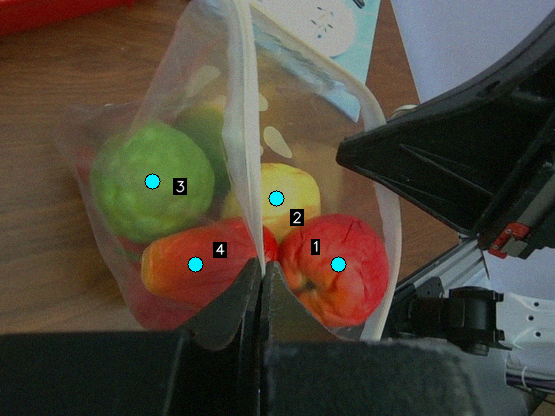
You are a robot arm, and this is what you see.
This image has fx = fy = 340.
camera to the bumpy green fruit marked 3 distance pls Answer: 200 mm
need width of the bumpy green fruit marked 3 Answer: 78 mm
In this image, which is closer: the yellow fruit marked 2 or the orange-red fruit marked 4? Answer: the orange-red fruit
